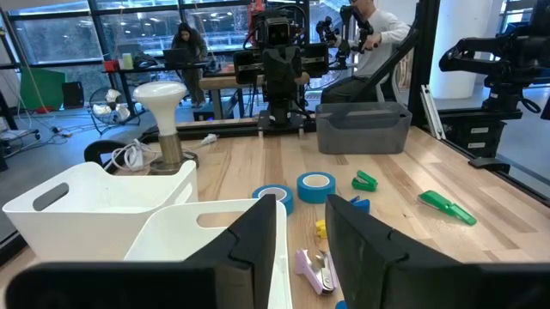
Sweeping left in the camera image, does the gripper travel away from or toward the roll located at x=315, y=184?

away from

In the camera's view, would moving the gripper a little to the left bring it sideways nearer to the roll?

no

